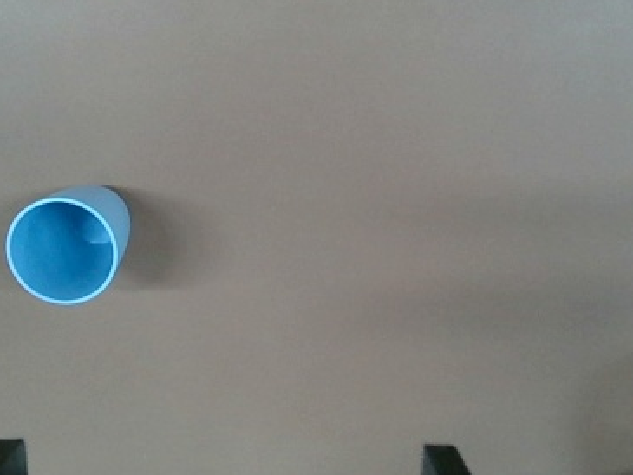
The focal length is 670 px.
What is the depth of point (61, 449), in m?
0.628
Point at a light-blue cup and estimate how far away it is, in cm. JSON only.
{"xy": [68, 240], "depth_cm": 55.2}
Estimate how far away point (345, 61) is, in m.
0.545
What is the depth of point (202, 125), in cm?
55.7
